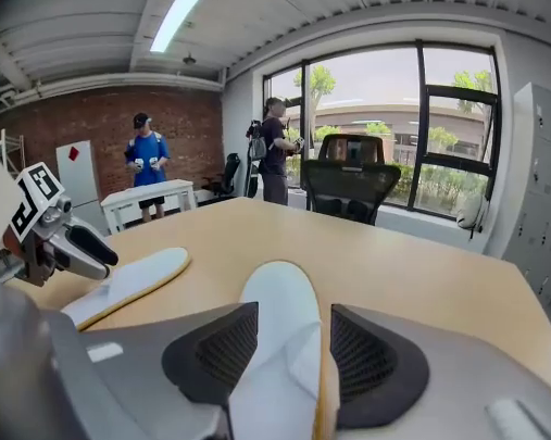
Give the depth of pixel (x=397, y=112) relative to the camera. 1.432 m.
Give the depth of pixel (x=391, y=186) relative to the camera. 0.699 m.
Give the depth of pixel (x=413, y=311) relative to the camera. 0.142 m.
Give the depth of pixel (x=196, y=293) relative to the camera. 0.212 m.
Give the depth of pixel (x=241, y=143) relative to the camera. 3.024 m.
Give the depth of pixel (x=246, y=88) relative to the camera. 2.529 m.
